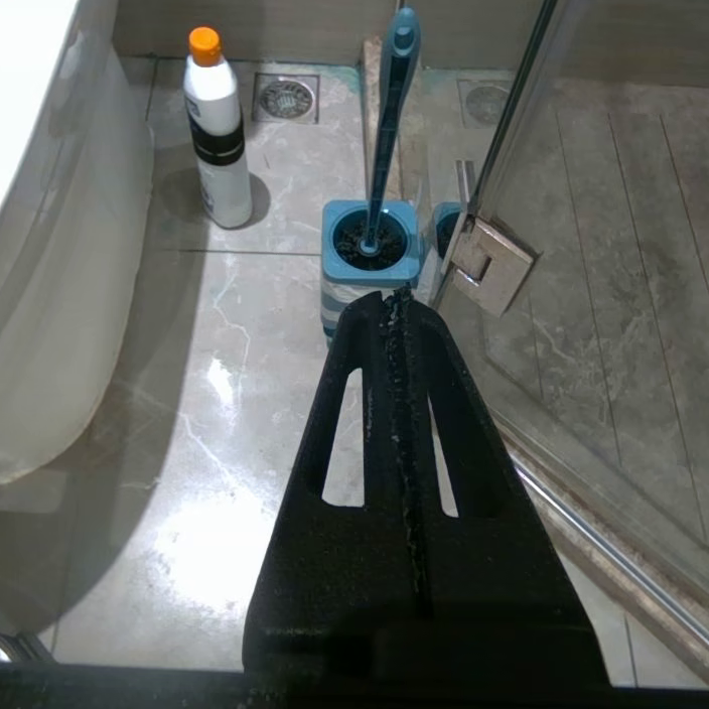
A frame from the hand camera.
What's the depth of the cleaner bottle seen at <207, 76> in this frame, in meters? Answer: about 0.656 m
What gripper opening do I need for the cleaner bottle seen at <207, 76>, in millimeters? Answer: about 54 mm
